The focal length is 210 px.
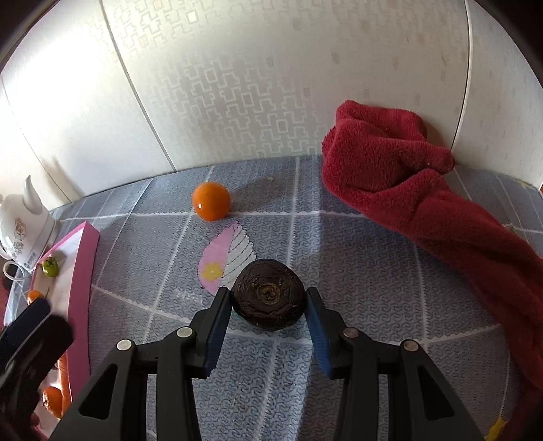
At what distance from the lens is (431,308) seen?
10.7 cm

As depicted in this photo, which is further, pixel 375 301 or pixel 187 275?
pixel 187 275

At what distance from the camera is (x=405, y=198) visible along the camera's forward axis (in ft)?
0.367

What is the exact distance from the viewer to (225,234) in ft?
0.591

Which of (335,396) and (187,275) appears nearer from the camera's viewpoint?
(335,396)

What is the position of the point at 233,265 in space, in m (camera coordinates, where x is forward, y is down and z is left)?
(0.161, 0.022, 0.026)

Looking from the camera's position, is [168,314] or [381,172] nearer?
[381,172]

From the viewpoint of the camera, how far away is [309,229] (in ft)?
0.545

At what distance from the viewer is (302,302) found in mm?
108

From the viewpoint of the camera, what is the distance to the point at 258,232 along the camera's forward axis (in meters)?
0.175

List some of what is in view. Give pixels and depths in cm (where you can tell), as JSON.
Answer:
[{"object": "pink-rimmed tray", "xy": [83, 271]}, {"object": "red towel", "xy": [407, 176], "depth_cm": 12.1}, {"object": "table", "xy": [339, 244], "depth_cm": 15.3}, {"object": "dark round fruit", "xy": [268, 293], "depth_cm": 10.9}, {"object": "loose orange", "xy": [211, 201], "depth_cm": 17.3}]

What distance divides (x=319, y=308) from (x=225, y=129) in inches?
8.40

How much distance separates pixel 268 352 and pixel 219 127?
9.01 inches

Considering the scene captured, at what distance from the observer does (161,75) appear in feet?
0.510

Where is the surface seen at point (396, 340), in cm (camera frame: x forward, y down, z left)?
(10.4, 6.7, -8.4)

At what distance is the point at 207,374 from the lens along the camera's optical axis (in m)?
0.063

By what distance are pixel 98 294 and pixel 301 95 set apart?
30.2 centimetres

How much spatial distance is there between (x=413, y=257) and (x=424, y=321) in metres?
0.051
